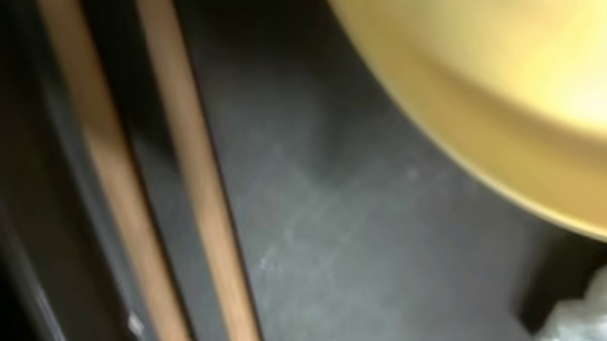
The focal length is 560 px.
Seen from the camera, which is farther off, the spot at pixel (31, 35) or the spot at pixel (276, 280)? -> The spot at pixel (276, 280) is more distant.
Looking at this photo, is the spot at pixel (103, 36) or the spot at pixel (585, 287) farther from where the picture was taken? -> Probably the spot at pixel (585, 287).
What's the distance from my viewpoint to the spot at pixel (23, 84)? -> About 4.2 inches.
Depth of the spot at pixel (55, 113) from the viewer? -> 4.3 inches or so.
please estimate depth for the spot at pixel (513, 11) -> Roughly 4.1 inches from the viewpoint.
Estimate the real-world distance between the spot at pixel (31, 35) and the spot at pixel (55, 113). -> Just about 0.6 inches.
